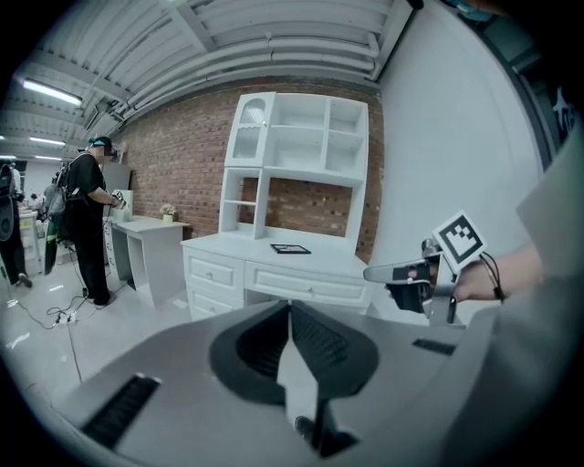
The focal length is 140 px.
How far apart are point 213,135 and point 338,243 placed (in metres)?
1.67

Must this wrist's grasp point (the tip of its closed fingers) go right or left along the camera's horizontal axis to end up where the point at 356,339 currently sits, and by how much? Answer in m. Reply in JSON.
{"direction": "right", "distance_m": 0.021}

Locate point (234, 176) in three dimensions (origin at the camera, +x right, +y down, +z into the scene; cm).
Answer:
(-44.4, -45.2, 100.5)

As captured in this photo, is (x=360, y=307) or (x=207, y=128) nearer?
(x=360, y=307)

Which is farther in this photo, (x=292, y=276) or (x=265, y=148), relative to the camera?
(x=265, y=148)

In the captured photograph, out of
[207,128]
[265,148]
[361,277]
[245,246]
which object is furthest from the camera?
[207,128]

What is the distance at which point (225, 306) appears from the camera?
0.65 m

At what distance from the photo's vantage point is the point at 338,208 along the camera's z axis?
1169mm

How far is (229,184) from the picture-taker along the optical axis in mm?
968

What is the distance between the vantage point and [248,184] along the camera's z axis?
121.3 cm

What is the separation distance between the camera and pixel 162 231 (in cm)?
96.1

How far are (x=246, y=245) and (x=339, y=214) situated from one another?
83.7cm

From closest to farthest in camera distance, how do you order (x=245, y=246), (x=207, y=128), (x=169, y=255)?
(x=245, y=246), (x=169, y=255), (x=207, y=128)

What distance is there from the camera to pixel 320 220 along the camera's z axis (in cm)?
119.7

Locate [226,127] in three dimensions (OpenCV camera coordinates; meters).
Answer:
(-0.662, -1.114, 1.158)

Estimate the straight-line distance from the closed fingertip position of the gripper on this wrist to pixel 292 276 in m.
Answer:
0.49

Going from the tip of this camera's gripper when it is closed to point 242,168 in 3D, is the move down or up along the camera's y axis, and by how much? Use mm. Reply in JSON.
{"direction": "up", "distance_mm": 512}

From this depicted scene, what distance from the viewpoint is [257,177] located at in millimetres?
1099

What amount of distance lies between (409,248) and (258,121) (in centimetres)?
134.2

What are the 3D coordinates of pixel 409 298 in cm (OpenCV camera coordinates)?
(19.9, 11.0, 17.5)

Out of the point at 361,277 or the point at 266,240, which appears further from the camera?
the point at 266,240

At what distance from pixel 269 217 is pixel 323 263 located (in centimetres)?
73.9

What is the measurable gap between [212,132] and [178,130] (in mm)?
588

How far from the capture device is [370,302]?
1009 mm

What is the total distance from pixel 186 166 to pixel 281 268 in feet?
5.21

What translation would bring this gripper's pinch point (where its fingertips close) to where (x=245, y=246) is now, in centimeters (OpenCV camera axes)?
(-25.9, 2.2, 63.4)

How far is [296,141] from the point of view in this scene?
1022mm
